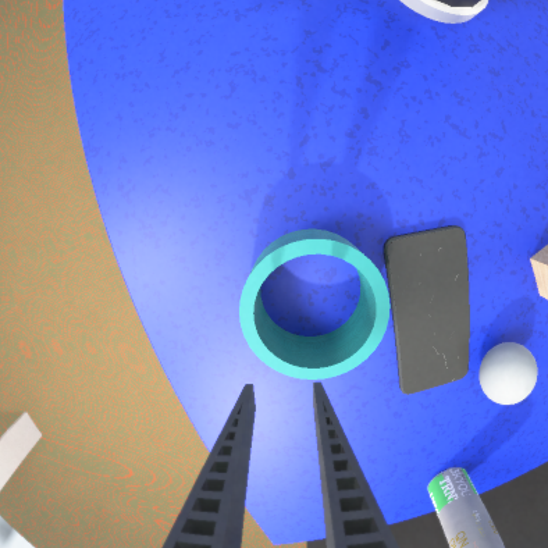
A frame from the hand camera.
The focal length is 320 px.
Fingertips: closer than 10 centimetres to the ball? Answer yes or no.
No
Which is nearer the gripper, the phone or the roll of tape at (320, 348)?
The roll of tape
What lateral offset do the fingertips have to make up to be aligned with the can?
18.1 centimetres to the right
